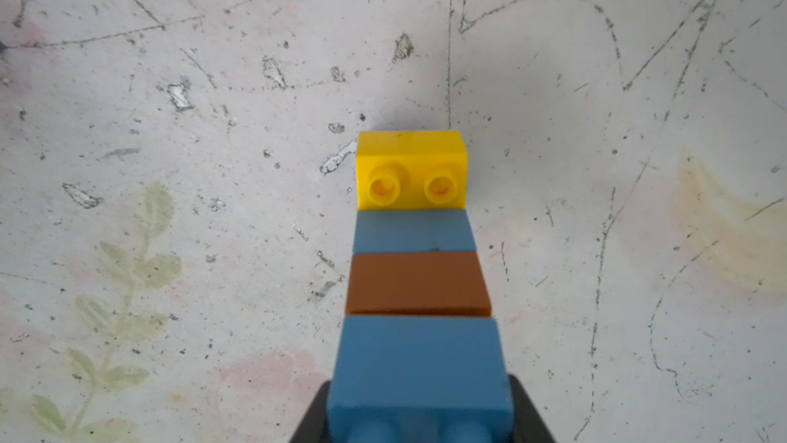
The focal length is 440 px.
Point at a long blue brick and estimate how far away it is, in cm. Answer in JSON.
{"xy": [389, 231], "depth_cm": 11.8}
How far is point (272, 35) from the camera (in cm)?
16.4
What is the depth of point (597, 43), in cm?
17.1
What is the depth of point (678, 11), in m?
0.168
